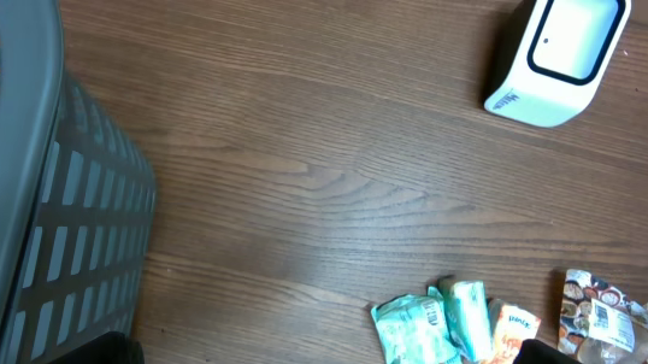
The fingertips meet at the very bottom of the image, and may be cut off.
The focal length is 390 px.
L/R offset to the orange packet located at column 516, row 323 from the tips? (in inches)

7.7 in right

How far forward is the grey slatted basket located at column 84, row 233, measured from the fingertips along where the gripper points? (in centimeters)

approximately 11.3 cm

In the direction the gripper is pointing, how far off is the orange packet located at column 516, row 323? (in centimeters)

approximately 23.7 cm

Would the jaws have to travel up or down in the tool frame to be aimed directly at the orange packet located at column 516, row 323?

down

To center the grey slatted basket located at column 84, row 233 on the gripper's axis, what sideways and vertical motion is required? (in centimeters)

12.8 cm left; 2.7 cm down

